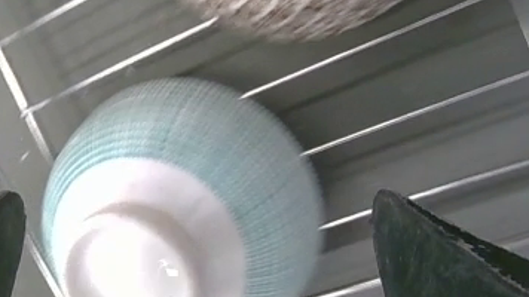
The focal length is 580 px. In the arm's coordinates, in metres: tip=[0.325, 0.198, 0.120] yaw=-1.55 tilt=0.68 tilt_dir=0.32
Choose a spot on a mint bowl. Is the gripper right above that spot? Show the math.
Mint bowl: pixel (182, 219)
Where the gripper would land: (229, 157)
Gap right in the picture: about -0.011 m
Gap up in the picture: about -0.017 m
Picture right, in the arm's axes = (cos(yaw), sin(yaw)) = (cos(-1.55), sin(-1.55)) = (0.021, -1.000)
Picture up, in the arm's axes = (-sin(yaw), cos(yaw)) = (1.000, 0.021)
Move = gap right * picture right + gap up * picture up = -0.011 * (0.021, -1.000) + (-0.017) * (1.000, 0.021) = (-0.017, 0.011) m
Goal = tip + move = (0.325, 0.198) + (-0.017, 0.011) = (0.308, 0.209) m
Distance to move = sqrt((-0.017)^2 + 0.011^2) = 0.02025 m
Lined up (within 0.02 m)? 0.02025 >= 0.02, so no
